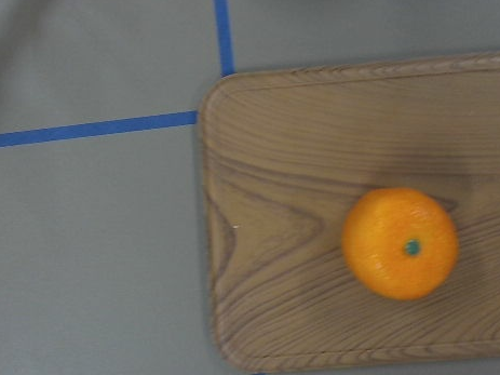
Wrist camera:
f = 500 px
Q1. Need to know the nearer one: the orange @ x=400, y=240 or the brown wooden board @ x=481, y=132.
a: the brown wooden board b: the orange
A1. b

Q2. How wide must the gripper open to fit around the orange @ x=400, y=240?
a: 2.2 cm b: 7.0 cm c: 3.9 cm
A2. b

